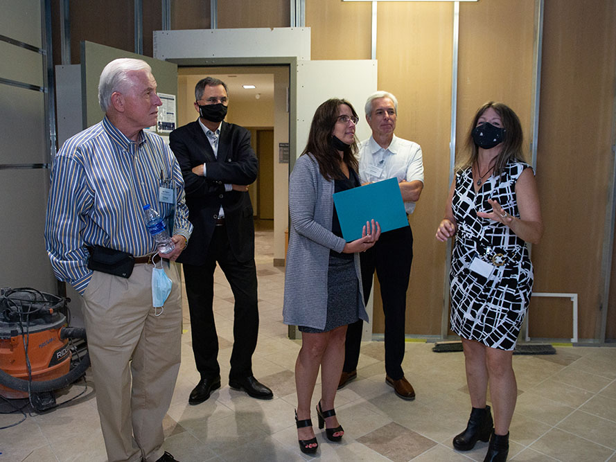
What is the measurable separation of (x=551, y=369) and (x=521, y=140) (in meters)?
2.06

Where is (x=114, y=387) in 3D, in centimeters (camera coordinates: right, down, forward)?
(-77, 62, 210)

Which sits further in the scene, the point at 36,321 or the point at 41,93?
the point at 41,93

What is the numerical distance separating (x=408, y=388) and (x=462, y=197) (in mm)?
1364

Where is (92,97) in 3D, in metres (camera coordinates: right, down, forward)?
(-1.43, -0.89, 3.52)

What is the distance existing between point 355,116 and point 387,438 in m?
1.64

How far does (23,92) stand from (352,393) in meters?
3.45

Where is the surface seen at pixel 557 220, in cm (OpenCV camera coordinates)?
(195, -8, 408)

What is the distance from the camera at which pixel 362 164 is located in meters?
3.31

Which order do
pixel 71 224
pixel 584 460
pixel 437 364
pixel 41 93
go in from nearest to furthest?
pixel 71 224 < pixel 584 460 < pixel 437 364 < pixel 41 93

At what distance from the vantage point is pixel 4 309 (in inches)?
121

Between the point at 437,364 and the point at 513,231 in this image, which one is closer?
the point at 513,231

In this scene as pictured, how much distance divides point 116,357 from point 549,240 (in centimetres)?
335

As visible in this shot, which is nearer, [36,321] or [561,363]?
[36,321]

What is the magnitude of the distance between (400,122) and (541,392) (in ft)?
7.18

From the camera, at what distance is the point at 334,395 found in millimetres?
2566

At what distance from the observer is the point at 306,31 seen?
4.09 meters

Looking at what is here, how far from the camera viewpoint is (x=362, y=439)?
269cm

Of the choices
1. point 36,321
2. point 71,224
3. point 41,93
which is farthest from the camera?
point 41,93

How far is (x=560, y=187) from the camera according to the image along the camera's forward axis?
4.05 metres

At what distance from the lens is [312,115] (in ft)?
13.4

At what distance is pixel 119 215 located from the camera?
6.64ft

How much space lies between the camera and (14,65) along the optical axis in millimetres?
4106
